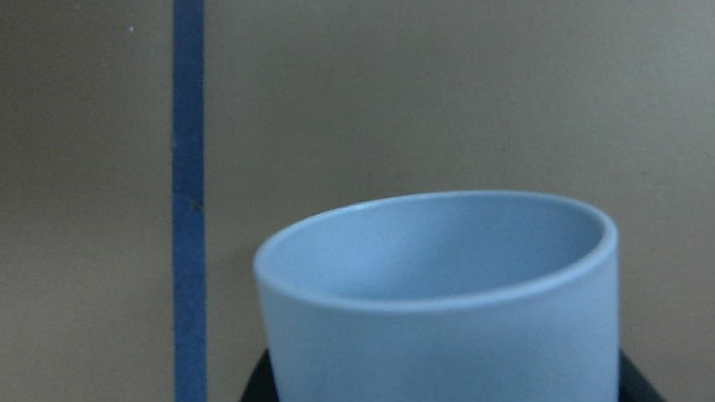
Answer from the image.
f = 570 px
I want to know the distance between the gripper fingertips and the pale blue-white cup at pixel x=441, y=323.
5 centimeters
